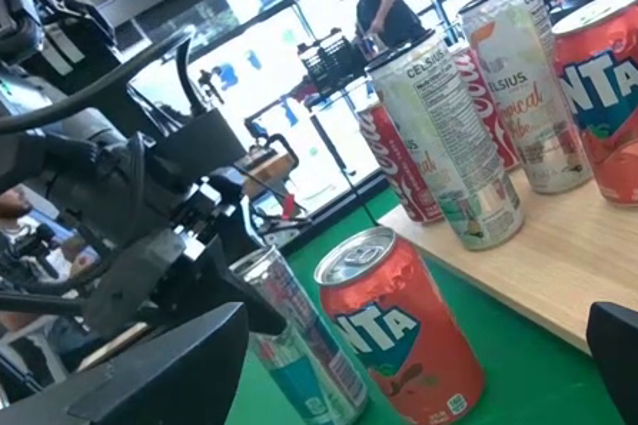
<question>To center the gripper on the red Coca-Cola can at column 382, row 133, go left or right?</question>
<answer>Left.</answer>
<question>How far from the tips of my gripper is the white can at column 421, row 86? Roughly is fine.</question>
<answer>Approx. 22 cm.</answer>
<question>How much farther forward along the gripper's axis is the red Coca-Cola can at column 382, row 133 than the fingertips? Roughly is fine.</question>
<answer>Approx. 31 cm.</answer>
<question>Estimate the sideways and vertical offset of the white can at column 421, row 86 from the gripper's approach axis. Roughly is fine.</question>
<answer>Right by 1 cm, then up by 5 cm.</answer>
